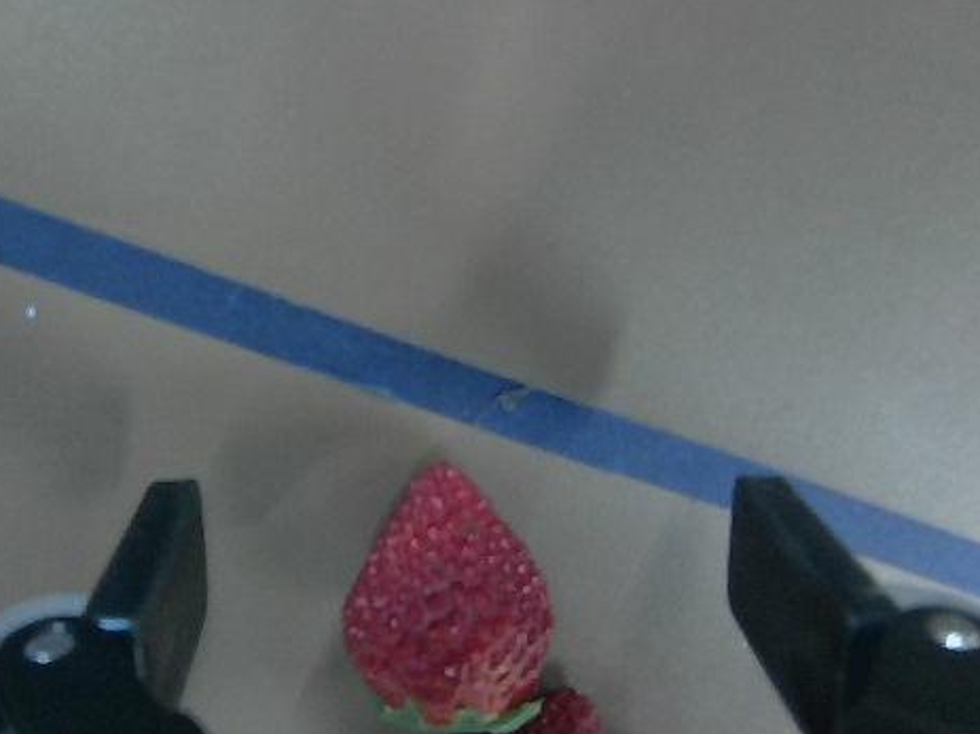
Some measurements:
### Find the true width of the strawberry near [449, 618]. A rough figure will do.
About 3 cm.

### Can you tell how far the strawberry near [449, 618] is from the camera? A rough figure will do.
About 14 cm.

